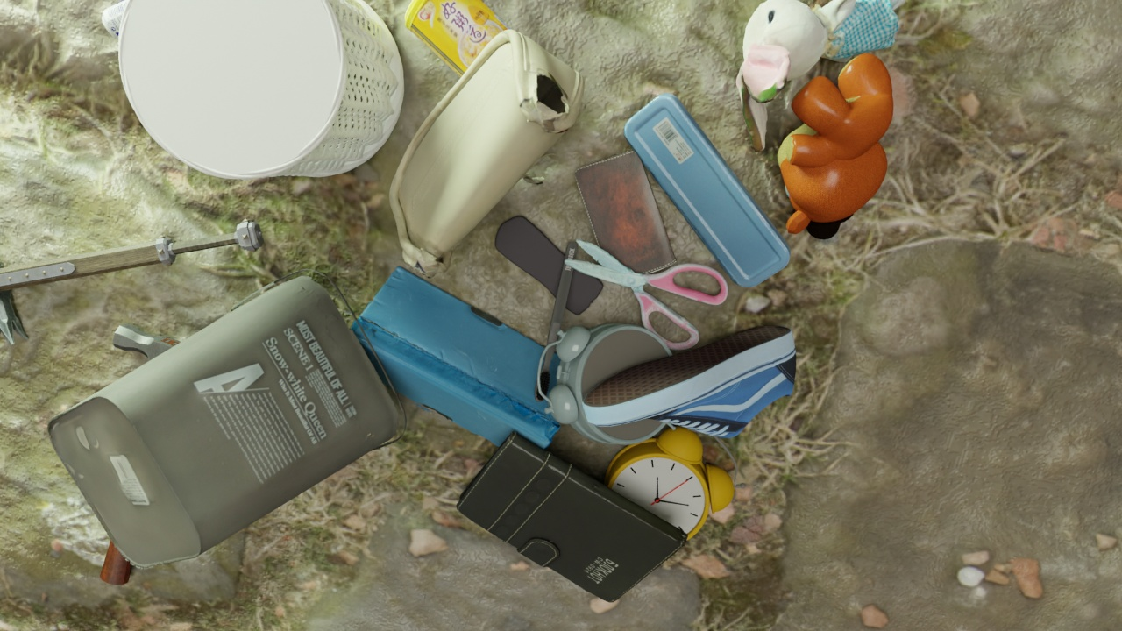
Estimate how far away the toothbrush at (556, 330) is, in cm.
81.2
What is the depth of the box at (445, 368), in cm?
84.6
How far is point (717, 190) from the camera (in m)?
0.768
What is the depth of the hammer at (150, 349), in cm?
89.6
